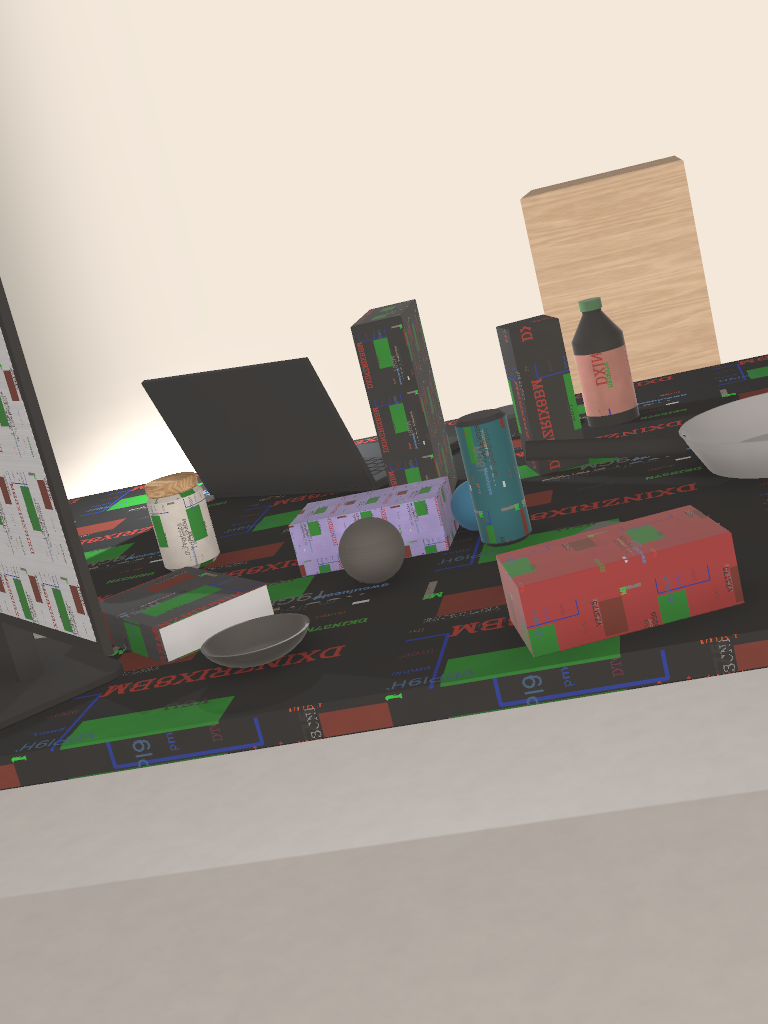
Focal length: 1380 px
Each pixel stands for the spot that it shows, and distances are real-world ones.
Going straight from the spot at column 404, row 425 to the spot at column 279, row 410 covers 0.28 meters.
Looking through the camera, the can at column 493, row 477 is about 1.39 meters away.
Straight-line distance, the box at column 403, row 395 to the can at column 493, row 477: 0.22 meters.
From the lens, the jar at column 181, row 521 is about 1.61 meters away.
The box at column 403, row 395 lies at roughly 1.57 meters from the camera.
